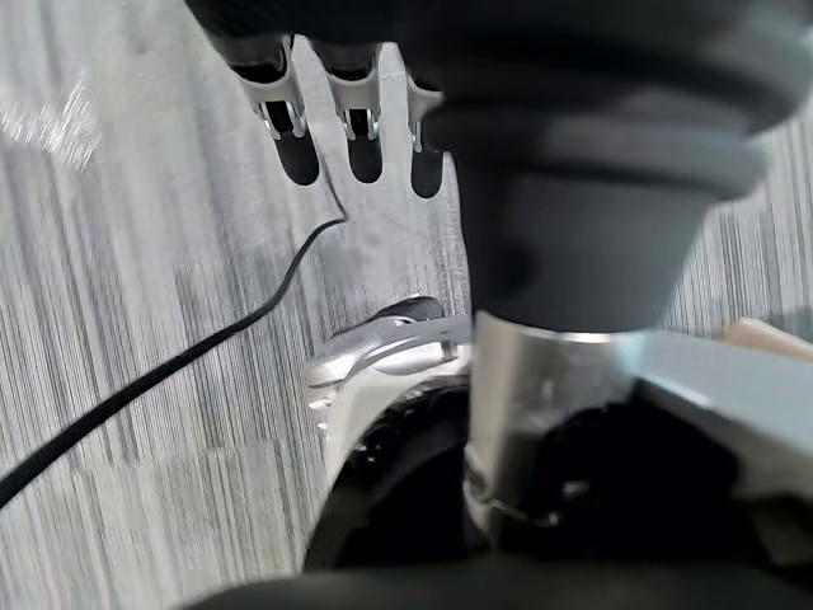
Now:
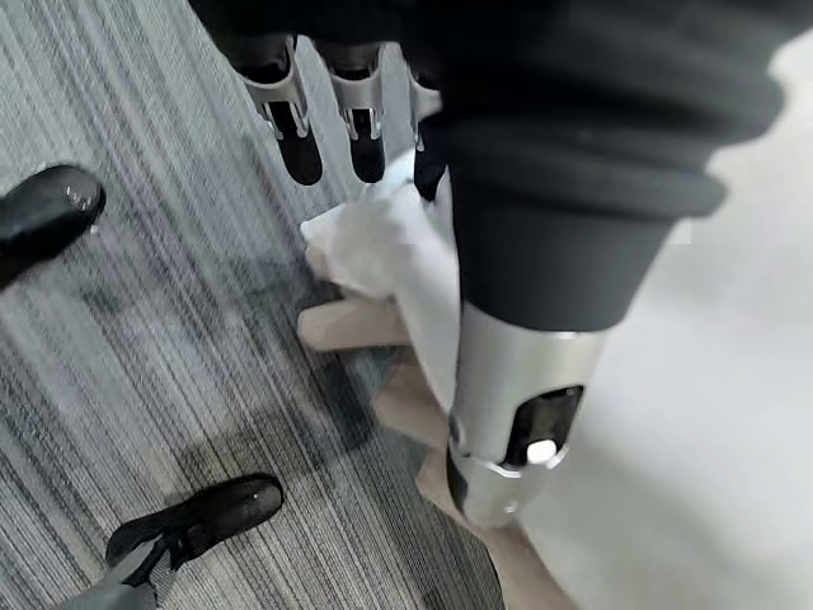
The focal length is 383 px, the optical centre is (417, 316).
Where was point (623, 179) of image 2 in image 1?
on the gripper
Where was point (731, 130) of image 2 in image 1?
on the gripper
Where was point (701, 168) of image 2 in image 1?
on the gripper
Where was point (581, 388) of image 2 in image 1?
on the gripper
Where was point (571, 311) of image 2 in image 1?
on the gripper
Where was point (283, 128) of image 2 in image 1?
on the gripper
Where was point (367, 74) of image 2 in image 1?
on the gripper
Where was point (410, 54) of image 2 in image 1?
on the gripper
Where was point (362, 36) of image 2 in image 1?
on the gripper
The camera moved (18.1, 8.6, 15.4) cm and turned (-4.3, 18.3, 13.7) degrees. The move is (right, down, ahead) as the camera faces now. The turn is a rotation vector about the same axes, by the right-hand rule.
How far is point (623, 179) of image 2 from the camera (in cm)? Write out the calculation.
Same point in image 1: it moves with the camera, so can't triangulate
Depth by eye ≈ 5.4 cm
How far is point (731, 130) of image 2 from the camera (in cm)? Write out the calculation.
Same point in image 1: it moves with the camera, so can't triangulate
Depth by eye ≈ 5.1 cm
